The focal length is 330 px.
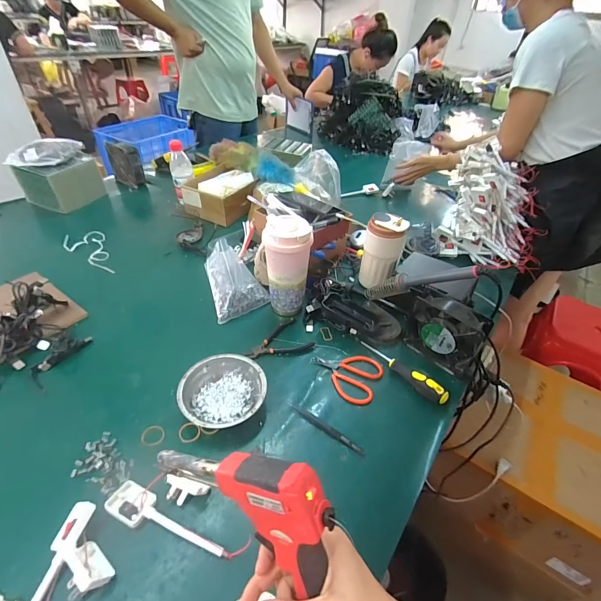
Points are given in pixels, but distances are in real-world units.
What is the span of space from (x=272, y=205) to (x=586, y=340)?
111.8 cm

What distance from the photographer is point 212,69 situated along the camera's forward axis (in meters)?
1.228

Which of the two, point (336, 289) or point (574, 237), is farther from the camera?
point (574, 237)

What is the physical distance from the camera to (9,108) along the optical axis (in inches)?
59.55

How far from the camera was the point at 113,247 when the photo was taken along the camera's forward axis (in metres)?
0.813

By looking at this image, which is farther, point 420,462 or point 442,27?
point 442,27

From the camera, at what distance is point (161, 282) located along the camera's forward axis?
0.739 metres

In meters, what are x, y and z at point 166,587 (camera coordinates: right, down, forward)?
(-0.143, 0.306, 0.355)

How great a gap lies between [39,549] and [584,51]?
1278 mm

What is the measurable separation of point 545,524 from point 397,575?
15.50 inches

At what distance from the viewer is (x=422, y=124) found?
1.547 m

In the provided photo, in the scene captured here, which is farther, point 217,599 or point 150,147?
point 150,147

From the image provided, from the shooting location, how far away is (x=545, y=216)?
0.878 meters

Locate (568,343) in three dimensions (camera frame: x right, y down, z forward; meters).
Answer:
(0.880, 0.140, 1.093)

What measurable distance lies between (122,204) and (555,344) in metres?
1.481

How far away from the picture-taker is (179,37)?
1.136 metres

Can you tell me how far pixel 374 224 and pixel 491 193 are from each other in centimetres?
36.6

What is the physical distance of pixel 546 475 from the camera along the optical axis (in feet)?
2.487

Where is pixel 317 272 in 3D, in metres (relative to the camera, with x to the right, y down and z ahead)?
(0.038, -0.061, 0.723)

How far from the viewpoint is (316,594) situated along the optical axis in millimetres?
251

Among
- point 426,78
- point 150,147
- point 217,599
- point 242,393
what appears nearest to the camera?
point 217,599

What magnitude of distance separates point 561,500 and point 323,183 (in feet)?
3.019

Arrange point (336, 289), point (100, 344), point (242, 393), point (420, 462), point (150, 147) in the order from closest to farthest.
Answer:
point (420, 462)
point (242, 393)
point (100, 344)
point (336, 289)
point (150, 147)
